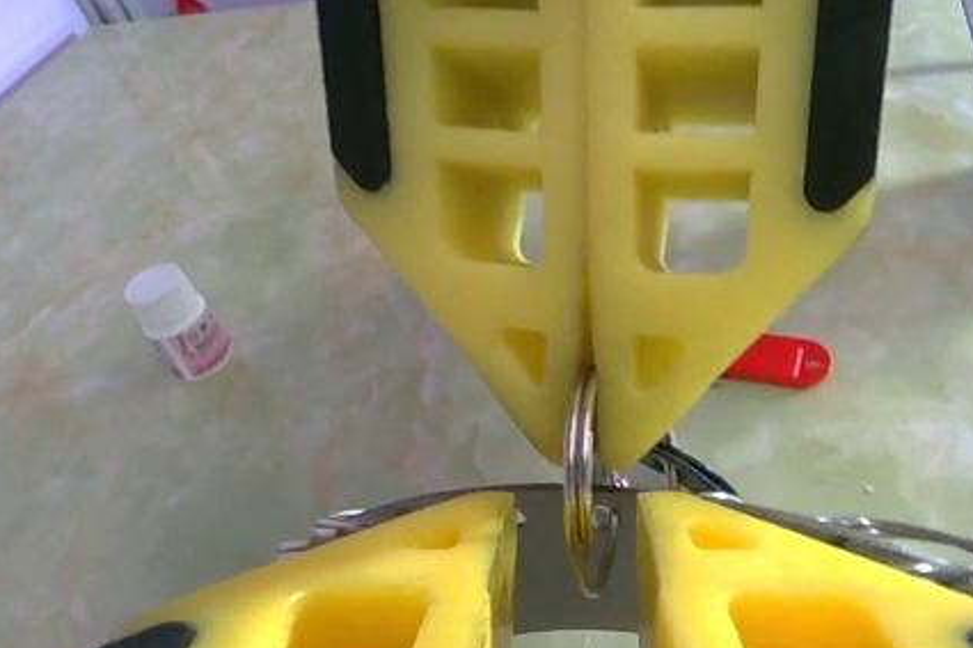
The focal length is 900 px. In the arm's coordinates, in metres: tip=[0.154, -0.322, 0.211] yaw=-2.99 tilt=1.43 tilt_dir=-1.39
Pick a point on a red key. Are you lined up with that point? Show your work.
Red key: at (777, 358)
Spot straight below the gripper: (573, 479)
Gap right in the image ~ 0.035 m
Gap up in the image ~ 0.181 m
Image right, in the arm's axes = (cos(yaw), sin(yaw)) = (cos(-2.99), sin(-2.99)) = (-0.989, -0.151)
Image up, in the arm's axes = (-sin(yaw), cos(yaw)) = (0.151, -0.989)
Move = gap right * image right + gap up * image up = 0.035 * (-0.989, -0.151) + 0.181 * (0.151, -0.989) = (-0.007, -0.184) m
New position = tip + move = (0.154, -0.322) + (-0.007, -0.184) = (0.147, -0.506) m
Distance to move = sqrt((-0.007)**2 + (-0.184)**2) = 0.184 m
Lined up (within 0.02 m)? 0.184 >= 0.02, so no
